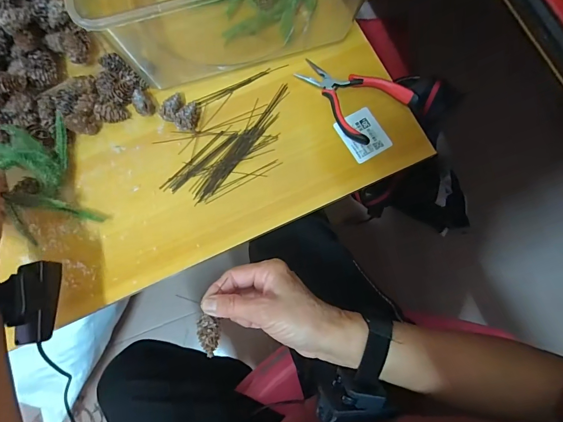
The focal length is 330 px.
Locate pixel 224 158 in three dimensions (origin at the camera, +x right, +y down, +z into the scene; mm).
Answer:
(-69, -63, 399)

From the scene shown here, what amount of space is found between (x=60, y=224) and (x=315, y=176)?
300 mm

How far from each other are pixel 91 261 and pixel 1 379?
0.453ft

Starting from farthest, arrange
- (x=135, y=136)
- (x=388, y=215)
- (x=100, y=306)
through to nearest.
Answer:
(x=388, y=215) > (x=135, y=136) > (x=100, y=306)

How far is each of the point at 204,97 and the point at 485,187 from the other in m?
0.686

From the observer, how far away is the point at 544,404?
10.98 inches

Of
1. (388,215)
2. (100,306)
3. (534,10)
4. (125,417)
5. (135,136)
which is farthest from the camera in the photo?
(388,215)

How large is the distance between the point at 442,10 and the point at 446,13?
17 mm

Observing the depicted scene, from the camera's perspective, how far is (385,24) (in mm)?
994

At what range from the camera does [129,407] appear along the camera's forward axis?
0.451 metres

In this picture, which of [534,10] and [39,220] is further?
[39,220]

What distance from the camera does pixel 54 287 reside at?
310 mm

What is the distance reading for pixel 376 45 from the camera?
3.314 feet

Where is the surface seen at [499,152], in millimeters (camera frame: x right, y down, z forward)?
(462, -125, 720)

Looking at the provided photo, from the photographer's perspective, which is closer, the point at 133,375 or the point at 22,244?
the point at 22,244

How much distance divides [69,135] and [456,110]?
0.865 m

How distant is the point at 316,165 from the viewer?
39.9cm

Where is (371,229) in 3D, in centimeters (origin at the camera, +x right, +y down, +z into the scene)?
(23.7, 4.7, 89.4)

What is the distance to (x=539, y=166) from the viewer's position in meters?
0.614

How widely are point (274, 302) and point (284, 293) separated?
1.2 cm

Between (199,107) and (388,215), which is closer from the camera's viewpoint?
(199,107)

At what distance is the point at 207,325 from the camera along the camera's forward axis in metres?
0.302

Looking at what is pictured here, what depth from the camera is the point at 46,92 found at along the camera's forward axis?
1.289ft
